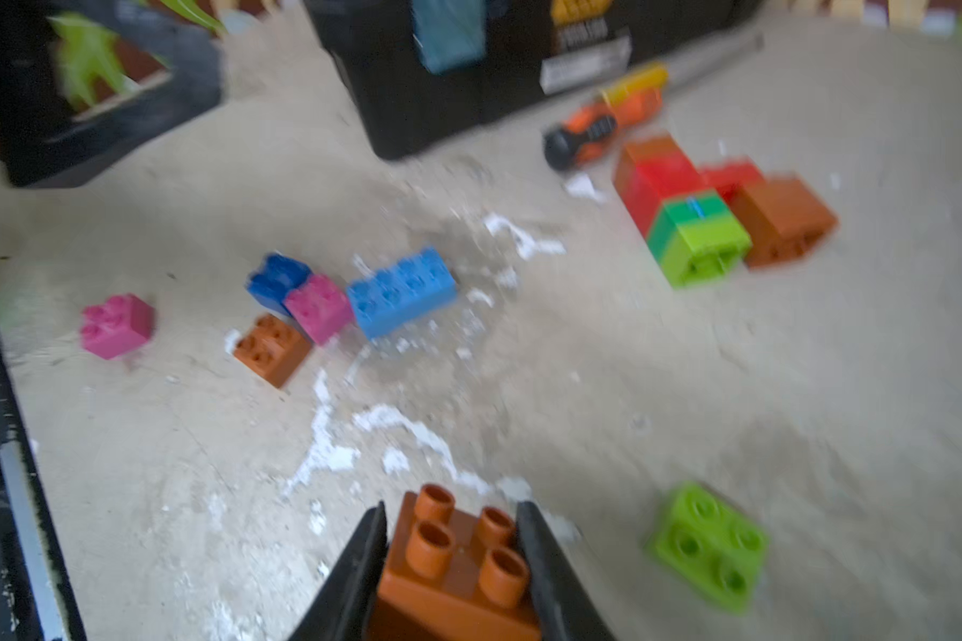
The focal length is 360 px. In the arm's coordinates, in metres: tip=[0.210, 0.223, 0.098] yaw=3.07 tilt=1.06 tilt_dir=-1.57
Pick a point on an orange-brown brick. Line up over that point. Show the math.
Orange-brown brick: at (456, 573)
Where the gripper would land: (447, 526)
Gap right in the picture ≈ 0.005 m
Gap up in the picture ≈ -0.010 m
Picture right, in the arm's axes = (cos(yaw), sin(yaw)) = (cos(3.07), sin(3.07)) = (-0.997, 0.072)
Picture up, in the arm's axes = (-sin(yaw), cos(yaw)) = (-0.072, -0.997)
Move = gap right × picture right + gap up × picture up = 0.005 × (-0.997, 0.072) + (-0.010) × (-0.072, -0.997) = (-0.004, 0.010) m
New position = tip + move = (0.210, 0.223) + (-0.004, 0.010) = (0.206, 0.233) m
Distance to move = √((-0.004)² + 0.010²) = 0.011 m
Lined up to begin with (within 0.02 m)? 0.011 < 0.02, so yes
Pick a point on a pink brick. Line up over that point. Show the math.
Pink brick: at (317, 306)
Where the gripper would land: (447, 526)
Gap right in the picture ≈ -0.092 m
Gap up in the picture ≈ 0.125 m
Picture right, in the arm's axes = (cos(yaw), sin(yaw)) = (cos(3.07), sin(3.07)) = (-0.997, 0.072)
Picture up, in the arm's axes = (-sin(yaw), cos(yaw)) = (-0.072, -0.997)
Move = gap right × picture right + gap up × picture up = -0.092 × (-0.997, 0.072) + 0.125 × (-0.072, -0.997) = (0.083, -0.131) m
New position = tip + move = (0.210, 0.223) + (0.083, -0.131) = (0.293, 0.092) m
Distance to move = √(0.083² + (-0.131)²) = 0.155 m
Lined up to begin with (within 0.02 m)? 0.155 ≥ 0.02, so no
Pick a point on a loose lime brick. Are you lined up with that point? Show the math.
Loose lime brick: at (709, 545)
Where the gripper would land: (447, 526)
Gap right in the picture ≈ 0.095 m
Gap up in the picture ≈ 0.001 m
Picture right, in the arm's axes = (cos(yaw), sin(yaw)) = (cos(3.07), sin(3.07)) = (-0.997, 0.072)
Picture up, in the arm's axes = (-sin(yaw), cos(yaw)) = (-0.072, -0.997)
Move = gap right × picture right + gap up × picture up = 0.095 × (-0.997, 0.072) + 0.001 × (-0.072, -0.997) = (-0.095, 0.006) m
New position = tip + move = (0.210, 0.223) + (-0.095, 0.006) = (0.115, 0.229) m
Distance to move = √((-0.095)² + 0.006²) = 0.095 m
Lined up (within 0.02 m)? 0.095 ≥ 0.02, so no
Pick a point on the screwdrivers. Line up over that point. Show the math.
Screwdrivers: at (601, 120)
Where the gripper would land: (447, 526)
Gap right in the picture ≈ 0.107 m
Gap up in the picture ≈ 0.249 m
Picture right, in the arm's axes = (cos(yaw), sin(yaw)) = (cos(3.07), sin(3.07)) = (-0.997, 0.072)
Picture up, in the arm's axes = (-sin(yaw), cos(yaw)) = (-0.072, -0.997)
Move = gap right × picture right + gap up × picture up = 0.107 × (-0.997, 0.072) + 0.249 × (-0.072, -0.997) = (-0.125, -0.241) m
New position = tip + move = (0.210, 0.223) + (-0.125, -0.241) = (0.085, -0.018) m
Distance to move = √((-0.125)² + (-0.241)²) = 0.271 m
Lined up to begin with (within 0.02 m)? 0.271 ≥ 0.02, so no
